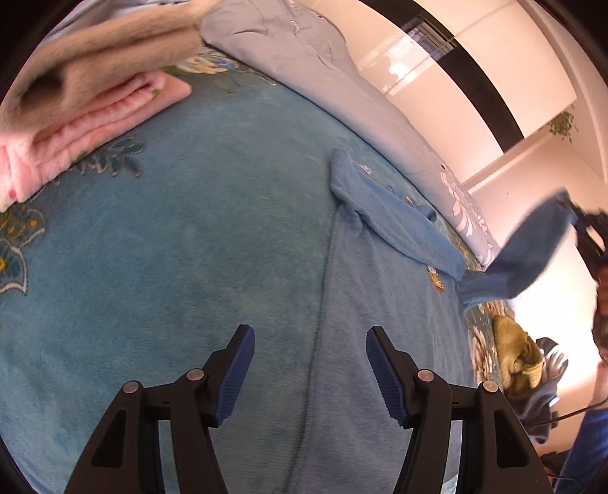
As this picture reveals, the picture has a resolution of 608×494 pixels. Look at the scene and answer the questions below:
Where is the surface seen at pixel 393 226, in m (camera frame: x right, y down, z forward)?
(0.120, -0.055, 0.303)

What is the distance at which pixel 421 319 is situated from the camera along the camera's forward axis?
260 millimetres

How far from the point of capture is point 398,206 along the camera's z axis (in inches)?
13.12

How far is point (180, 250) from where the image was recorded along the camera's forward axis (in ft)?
0.45

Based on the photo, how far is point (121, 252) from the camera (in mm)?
111

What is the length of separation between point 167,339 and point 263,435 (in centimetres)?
8.0

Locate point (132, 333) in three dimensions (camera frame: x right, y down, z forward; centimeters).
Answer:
(-9.5, 3.6, 9.8)

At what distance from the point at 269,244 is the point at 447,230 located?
0.55 m

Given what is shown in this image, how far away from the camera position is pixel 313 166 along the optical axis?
0.28 m

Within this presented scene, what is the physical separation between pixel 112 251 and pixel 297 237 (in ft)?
0.49

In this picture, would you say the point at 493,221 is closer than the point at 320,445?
No

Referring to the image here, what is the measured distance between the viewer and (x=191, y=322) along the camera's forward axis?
0.401 ft

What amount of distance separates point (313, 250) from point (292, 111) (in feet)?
0.94

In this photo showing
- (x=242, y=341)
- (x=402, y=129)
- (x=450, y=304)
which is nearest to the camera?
(x=242, y=341)

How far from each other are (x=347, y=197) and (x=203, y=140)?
6.80 inches

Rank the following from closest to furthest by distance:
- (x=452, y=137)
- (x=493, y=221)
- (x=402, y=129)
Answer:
(x=402, y=129) → (x=452, y=137) → (x=493, y=221)

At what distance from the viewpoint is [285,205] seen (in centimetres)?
21.6

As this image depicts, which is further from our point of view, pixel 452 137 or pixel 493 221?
pixel 493 221

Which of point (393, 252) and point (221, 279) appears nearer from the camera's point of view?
point (221, 279)

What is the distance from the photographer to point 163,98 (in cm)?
16.0

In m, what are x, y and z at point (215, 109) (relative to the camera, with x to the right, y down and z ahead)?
(-0.114, -0.197, 0.229)

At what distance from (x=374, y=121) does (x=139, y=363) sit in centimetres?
59.3

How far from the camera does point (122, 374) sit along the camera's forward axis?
8.4 cm
